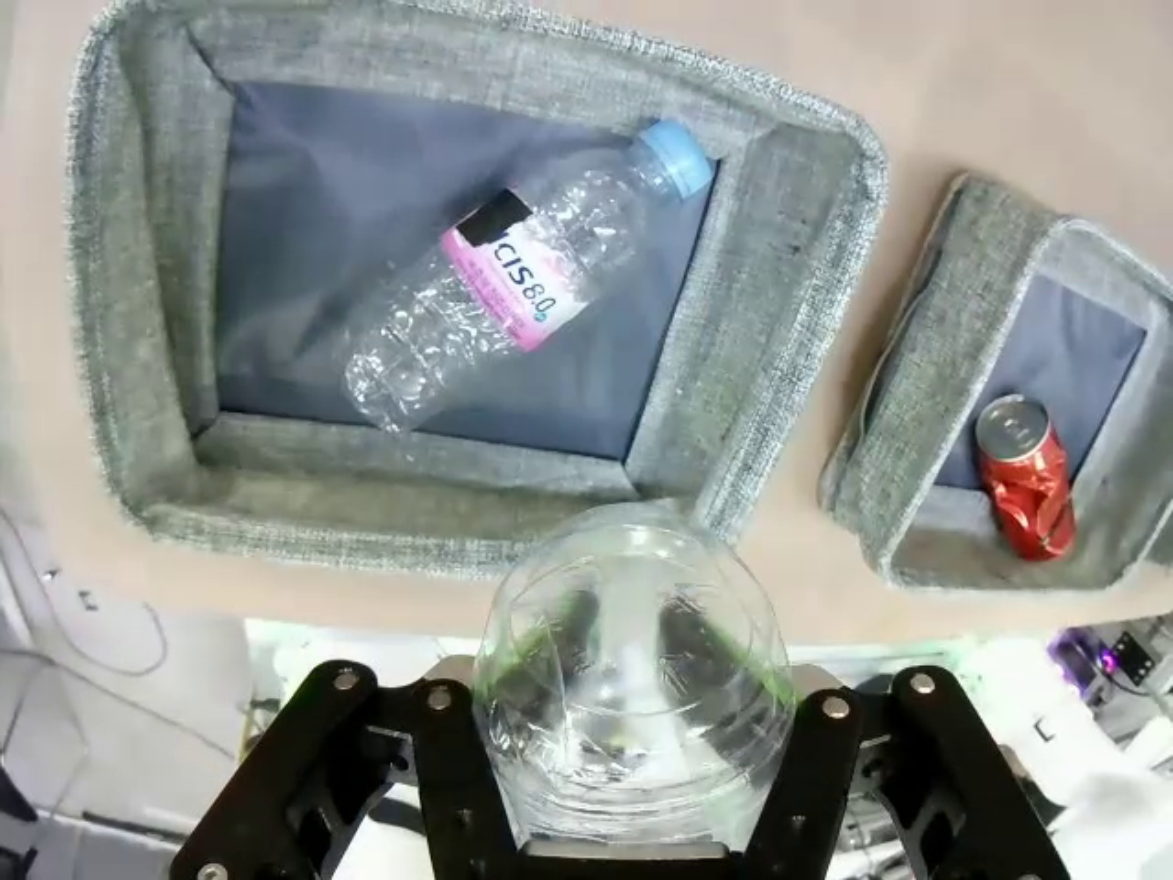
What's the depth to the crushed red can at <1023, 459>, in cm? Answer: 38.7
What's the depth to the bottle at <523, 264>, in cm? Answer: 26.7
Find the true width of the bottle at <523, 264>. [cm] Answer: 6.2
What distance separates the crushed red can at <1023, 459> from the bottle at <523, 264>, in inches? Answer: 14.2
